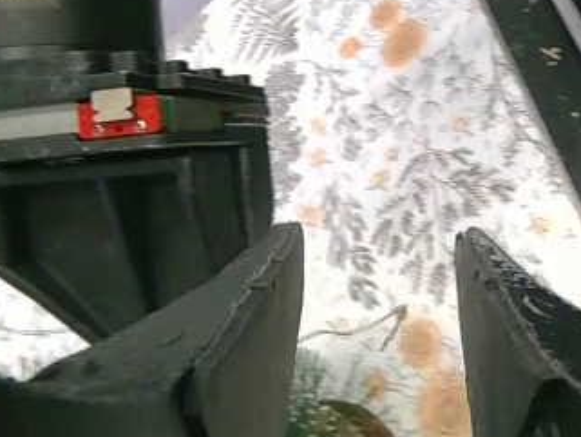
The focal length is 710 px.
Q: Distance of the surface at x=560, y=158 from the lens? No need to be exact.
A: about 15 in
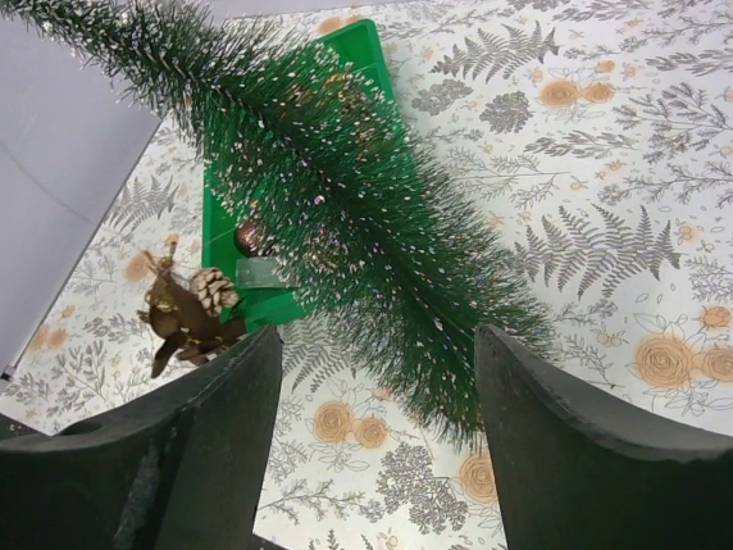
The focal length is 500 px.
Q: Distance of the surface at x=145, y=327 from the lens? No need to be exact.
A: about 24 in
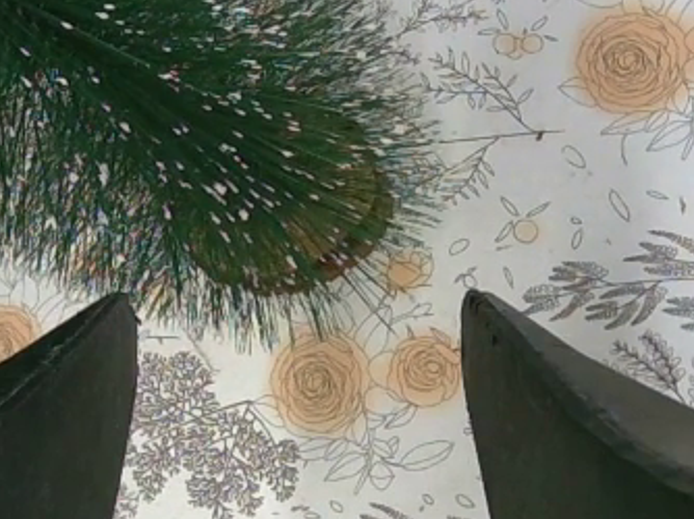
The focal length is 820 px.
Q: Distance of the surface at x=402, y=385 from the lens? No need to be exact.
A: about 12 in
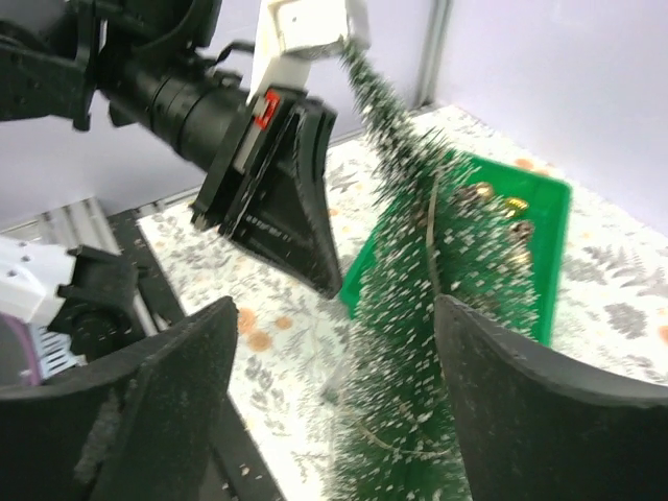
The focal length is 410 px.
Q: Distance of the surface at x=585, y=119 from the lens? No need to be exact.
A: about 27 in
